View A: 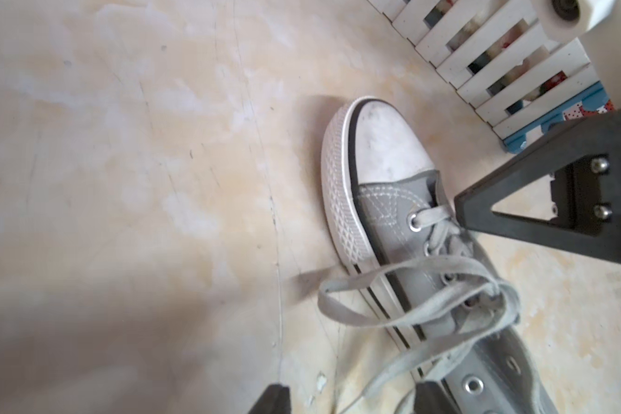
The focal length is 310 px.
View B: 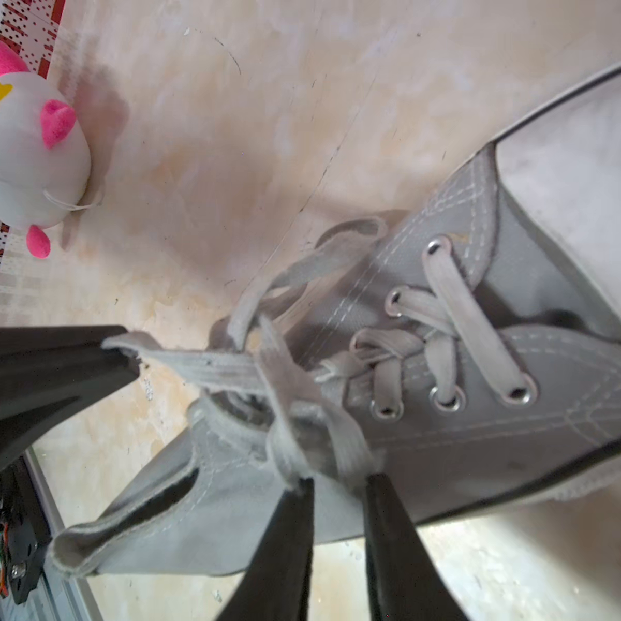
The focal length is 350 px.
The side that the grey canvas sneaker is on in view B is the right.
